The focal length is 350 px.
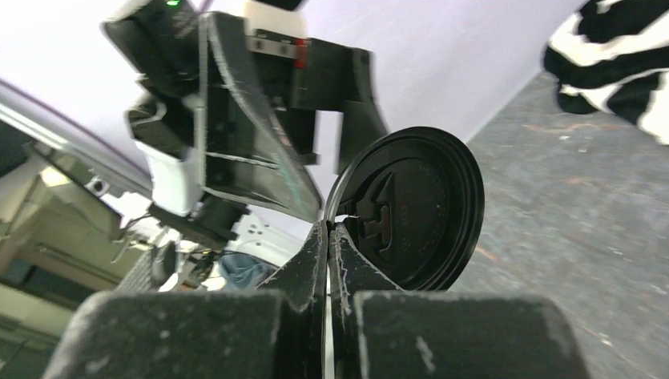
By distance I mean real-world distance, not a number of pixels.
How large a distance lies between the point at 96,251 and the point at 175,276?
15.764 ft

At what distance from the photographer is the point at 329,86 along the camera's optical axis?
26.3 cm

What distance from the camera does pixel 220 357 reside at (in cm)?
3.0

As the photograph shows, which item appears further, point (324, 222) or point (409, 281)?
point (409, 281)

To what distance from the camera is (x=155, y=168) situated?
16.20 inches

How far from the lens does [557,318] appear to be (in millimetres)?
33

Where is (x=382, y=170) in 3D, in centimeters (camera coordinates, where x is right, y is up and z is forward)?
(2.3, 0.9, 16.8)

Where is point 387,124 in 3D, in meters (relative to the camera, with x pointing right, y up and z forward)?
(0.126, 0.155, 0.827)

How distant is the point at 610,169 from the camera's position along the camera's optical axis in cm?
49.0

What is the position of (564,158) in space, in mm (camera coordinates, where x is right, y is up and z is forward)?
(372, 51, 558)

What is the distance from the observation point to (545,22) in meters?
0.74

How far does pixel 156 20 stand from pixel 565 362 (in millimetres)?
286

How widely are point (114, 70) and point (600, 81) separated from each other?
2.854ft

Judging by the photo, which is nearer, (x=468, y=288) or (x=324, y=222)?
(x=324, y=222)

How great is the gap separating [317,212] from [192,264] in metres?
0.57

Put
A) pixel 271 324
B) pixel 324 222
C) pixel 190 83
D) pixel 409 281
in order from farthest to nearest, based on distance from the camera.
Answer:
pixel 190 83
pixel 409 281
pixel 324 222
pixel 271 324

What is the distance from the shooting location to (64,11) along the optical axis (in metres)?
0.62

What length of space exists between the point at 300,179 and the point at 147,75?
18.8 cm

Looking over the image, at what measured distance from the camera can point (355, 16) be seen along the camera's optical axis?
70.2cm

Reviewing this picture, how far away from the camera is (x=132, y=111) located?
1.035 ft

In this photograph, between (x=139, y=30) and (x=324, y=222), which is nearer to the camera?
(x=324, y=222)

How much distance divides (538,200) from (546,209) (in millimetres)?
22

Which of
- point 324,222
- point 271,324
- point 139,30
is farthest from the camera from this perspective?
point 139,30
